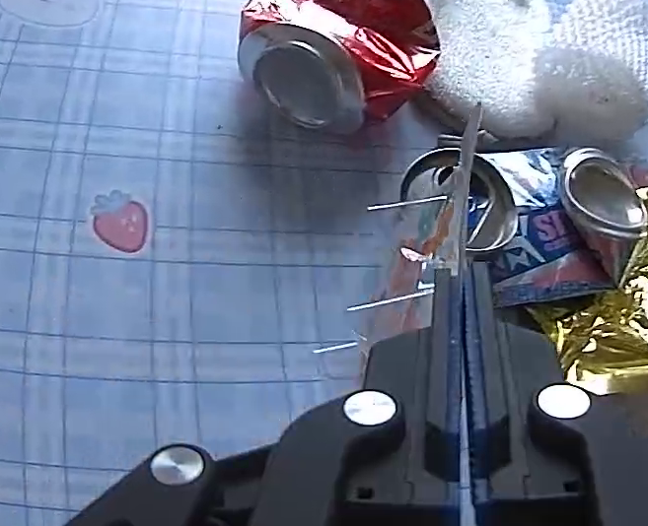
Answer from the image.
Operator: Estimate how far the spot at pixel (4, 153) lies from the spot at pixel (600, 361) in the physical scene. Roughly is fine.
Robot: Measured in 3D, the distance from the spot at pixel (600, 361) to the spot at pixel (4, 153) is 282 millimetres.
Operator: Estimate how far the spot at pixel (229, 184) lies from the spot at pixel (621, 325) in the physical scene. Roughly is fine.
Robot: Measured in 3D, the distance from the spot at pixel (621, 325) to the spot at pixel (229, 184) is 191 millimetres.
Operator: Estimate how far the spot at pixel (309, 296) lies from the spot at pixel (587, 333) in the physical scene. Roughly is fine.
Robot: Measured in 3D, the distance from the spot at pixel (587, 333) to the spot at pixel (309, 296) is 124 millimetres.
Operator: the camera and the spot at pixel (587, 333) more than 400 millimetres apart?
Robot: No.
Operator: How far does the spot at pixel (309, 296) lie from the point of view of this shot? Roughly is fine.
Robot: Relative to the camera, the spot at pixel (309, 296) sits at a depth of 256 millimetres.
